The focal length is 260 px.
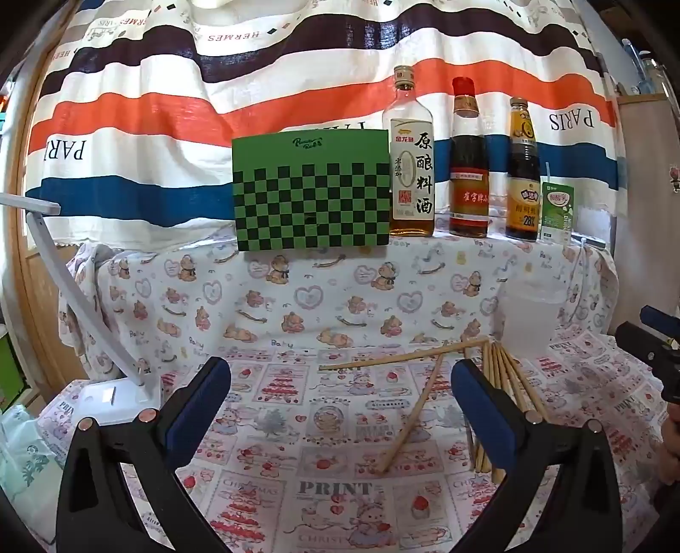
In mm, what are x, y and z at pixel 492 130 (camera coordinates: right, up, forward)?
(249, 247, 313)

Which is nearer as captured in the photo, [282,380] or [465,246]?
[282,380]

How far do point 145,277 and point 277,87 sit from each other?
0.329 metres

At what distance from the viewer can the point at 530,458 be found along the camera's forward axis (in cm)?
4.3

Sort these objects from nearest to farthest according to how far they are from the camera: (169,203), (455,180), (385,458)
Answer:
(385,458)
(169,203)
(455,180)

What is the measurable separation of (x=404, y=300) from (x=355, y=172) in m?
0.173

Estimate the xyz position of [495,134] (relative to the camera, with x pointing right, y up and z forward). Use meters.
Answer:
(0.253, 0.241, 0.312)

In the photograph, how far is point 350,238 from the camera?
286mm

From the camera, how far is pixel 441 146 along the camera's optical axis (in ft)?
1.070

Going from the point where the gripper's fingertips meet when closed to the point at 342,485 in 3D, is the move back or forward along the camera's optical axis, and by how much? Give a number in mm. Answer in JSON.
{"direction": "forward", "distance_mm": 21}

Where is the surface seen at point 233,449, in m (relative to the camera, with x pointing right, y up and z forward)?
(-0.091, -0.143, 0.180)

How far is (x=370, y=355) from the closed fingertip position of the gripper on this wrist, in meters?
0.213

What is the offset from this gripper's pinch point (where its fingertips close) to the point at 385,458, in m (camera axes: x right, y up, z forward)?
(0.038, -0.106, 0.044)

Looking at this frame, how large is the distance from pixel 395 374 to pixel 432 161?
276 mm

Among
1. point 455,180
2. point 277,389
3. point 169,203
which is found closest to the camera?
point 277,389

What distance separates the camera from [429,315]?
34.4 centimetres

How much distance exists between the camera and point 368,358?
32.4 centimetres

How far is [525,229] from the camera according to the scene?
0.326 meters

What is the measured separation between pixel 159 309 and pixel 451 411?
1.334 ft

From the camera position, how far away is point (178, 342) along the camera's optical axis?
1.122 feet

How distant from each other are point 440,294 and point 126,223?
45.3 centimetres

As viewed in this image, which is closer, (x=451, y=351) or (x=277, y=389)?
(x=277, y=389)

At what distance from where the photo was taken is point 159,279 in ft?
1.022

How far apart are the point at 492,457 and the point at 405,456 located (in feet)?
0.474

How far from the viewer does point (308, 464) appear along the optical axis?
0.563 ft

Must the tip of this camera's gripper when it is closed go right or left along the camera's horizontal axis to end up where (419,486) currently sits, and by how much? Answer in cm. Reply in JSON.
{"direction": "right", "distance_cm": 6.0}

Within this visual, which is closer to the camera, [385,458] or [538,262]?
[385,458]
